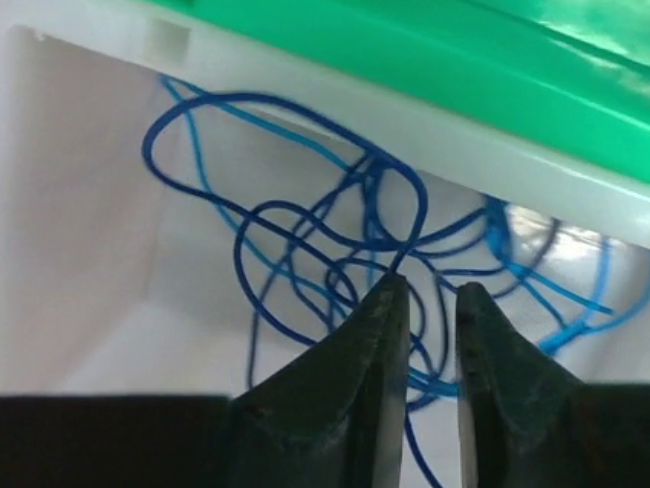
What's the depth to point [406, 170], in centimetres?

18

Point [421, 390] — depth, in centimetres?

20

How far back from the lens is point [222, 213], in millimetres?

205

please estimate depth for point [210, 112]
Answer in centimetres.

19

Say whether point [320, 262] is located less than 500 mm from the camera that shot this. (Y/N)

Y

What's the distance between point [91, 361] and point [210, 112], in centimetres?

8

